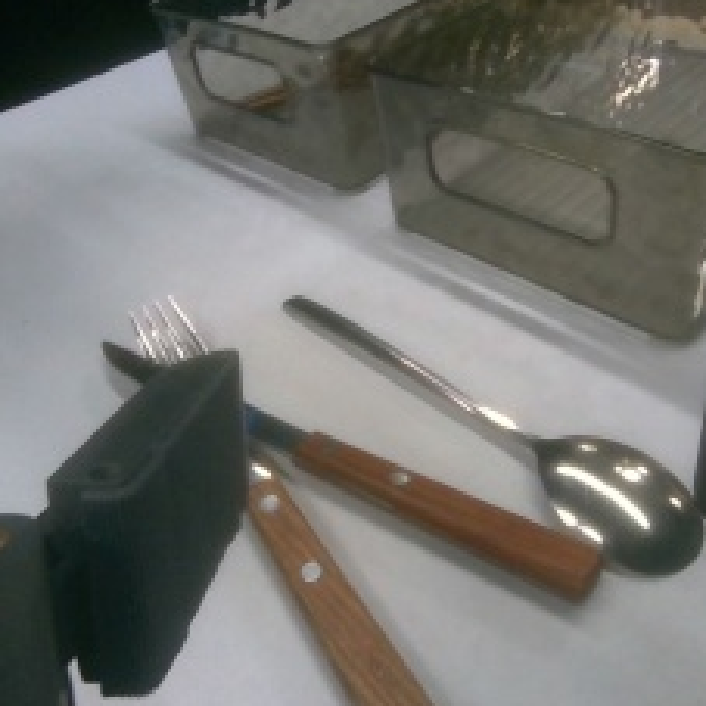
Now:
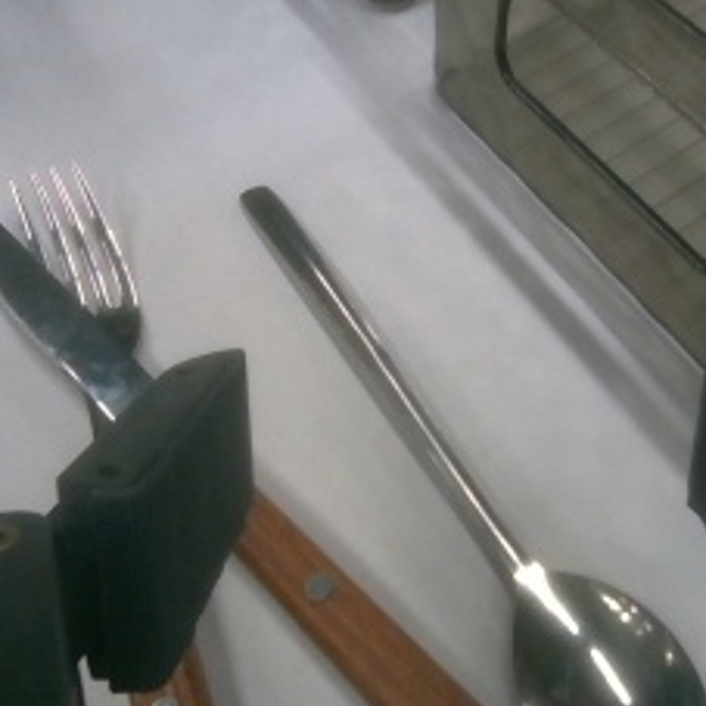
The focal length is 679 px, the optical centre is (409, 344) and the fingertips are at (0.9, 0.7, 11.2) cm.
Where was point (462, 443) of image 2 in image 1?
[471, 394]
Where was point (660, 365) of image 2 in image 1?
[590, 327]
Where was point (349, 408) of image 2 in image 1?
[389, 396]
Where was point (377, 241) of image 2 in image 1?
[381, 307]
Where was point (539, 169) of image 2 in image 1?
[480, 244]
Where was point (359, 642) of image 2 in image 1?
[435, 497]
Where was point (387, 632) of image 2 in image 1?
[452, 488]
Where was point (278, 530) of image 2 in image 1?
[360, 453]
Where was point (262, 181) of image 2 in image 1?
[295, 293]
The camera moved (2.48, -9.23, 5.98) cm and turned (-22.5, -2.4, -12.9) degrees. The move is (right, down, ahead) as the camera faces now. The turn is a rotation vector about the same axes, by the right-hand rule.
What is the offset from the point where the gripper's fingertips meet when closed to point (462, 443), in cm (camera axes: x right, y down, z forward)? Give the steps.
Same point in image 1: (471, 394)
Lens distortion: small
With the camera's turn undone = (471, 394) rotated by (22.5, 2.4, 12.9) degrees = (521, 139)
Parallax in y = 139 - 443 = -304 px
Pixels from centre = 139 - 344 = -205 px
Depth = (focal length × move down - pixels from centre × move ahead) / parallax = (679 × (-9.23) - (-205) × 5.98) / (-304) = (-6267.17 - (-1225.9)) / (-304) = -5041.27 / (-304) = 16.6 cm
Right of the camera = (x - centre x) × depth / focal length = (462 - 409) × 16.6 / 679 = 1.3 cm
Down from the camera = (y - centre y) × depth / focal length = (443 - 344) × 16.6 / 679 = 2.4 cm
From the fingertips = (right, down, depth) - fingertips = (1.3, 2.4, 16.6) - (0.9, 0.7, 11.2) = (0.4, 1.7, 5.4) cm
Between the fingers? no
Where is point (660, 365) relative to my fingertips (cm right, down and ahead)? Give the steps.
Same point in image 1: (590, 327)
Lens distortion: small
With the camera's turn undone = (590, 327) rotated by (22.5, 2.4, 12.9) degrees = (668, 94)
Parallax in y = 94 - 365 = -271 px
Pixels from centre = 94 - 344 = -250 px
Depth = (focal length × move down - pixels from centre × move ahead) / parallax = (679 × (-9.23) - (-250) × 5.98) / (-271) = (-6267.17 - (-1495)) / (-271) = -4772.17 / (-271) = 17.6 cm
Right of the camera = (x - centre x) × depth / focal length = (660 - 409) × 17.6 / 679 = 6.5 cm
Down from the camera = (y - centre y) × depth / focal length = (365 - 344) × 17.6 / 679 = 0.5 cm
From the fingertips = (right, down, depth) - fingertips = (6.5, 0.5, 17.6) - (0.9, 0.7, 11.2) = (5.6, -0.2, 6.4) cm
Between the fingers? no
